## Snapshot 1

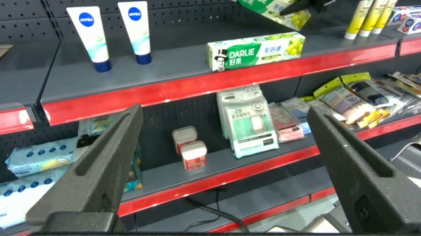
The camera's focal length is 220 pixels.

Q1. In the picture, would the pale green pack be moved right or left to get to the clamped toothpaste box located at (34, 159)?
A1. left

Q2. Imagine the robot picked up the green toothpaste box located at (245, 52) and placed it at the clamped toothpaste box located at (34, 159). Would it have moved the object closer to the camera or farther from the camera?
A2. farther

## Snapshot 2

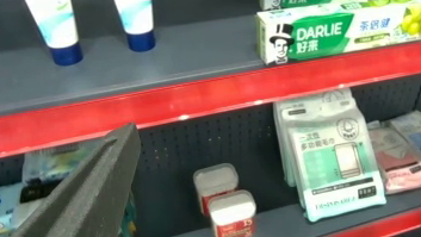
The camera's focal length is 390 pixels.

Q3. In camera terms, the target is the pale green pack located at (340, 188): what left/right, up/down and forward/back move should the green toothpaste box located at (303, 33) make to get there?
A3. right by 0.117 m, down by 0.212 m, forward by 0.362 m

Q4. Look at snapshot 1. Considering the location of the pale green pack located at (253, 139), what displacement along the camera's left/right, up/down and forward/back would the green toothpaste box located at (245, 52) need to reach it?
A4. right by 0.091 m, down by 0.217 m, forward by 0.358 m

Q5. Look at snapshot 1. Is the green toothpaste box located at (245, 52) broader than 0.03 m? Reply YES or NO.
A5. YES

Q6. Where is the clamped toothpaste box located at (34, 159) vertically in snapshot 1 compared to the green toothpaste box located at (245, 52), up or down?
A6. down

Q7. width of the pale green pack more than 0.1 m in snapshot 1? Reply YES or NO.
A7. YES

